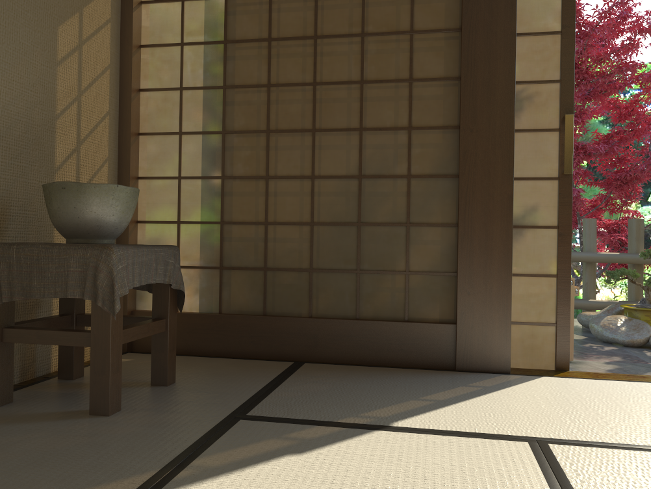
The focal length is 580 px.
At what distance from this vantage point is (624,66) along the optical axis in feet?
17.3

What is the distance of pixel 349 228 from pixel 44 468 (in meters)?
1.89

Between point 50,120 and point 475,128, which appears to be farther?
point 475,128

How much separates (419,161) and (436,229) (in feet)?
1.20

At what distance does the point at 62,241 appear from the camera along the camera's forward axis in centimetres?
274

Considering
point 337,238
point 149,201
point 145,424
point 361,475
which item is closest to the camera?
point 361,475

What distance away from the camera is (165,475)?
1493mm

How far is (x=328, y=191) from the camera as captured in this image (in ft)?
10.1

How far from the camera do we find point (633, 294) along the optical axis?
5271 millimetres

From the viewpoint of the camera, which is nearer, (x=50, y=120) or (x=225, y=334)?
(x=50, y=120)

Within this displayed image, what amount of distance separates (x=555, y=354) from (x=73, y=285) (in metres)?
2.31

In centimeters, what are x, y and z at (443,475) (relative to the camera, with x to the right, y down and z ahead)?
(31, 61, 152)

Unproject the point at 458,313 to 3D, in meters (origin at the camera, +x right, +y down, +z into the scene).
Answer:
(0.66, 0.34, 2.85)

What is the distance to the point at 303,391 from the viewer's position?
2371mm

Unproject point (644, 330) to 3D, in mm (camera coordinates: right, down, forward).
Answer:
(2400, 642, 4330)

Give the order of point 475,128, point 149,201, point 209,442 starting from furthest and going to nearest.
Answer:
point 149,201
point 475,128
point 209,442

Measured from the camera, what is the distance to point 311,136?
310 centimetres

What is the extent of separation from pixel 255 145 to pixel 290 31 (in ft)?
2.11

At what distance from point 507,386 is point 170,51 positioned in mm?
2501

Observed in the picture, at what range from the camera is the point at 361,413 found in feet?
6.83

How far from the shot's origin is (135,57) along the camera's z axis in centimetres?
323

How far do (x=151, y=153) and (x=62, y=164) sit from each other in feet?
2.02

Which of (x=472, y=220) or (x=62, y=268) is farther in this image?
(x=472, y=220)
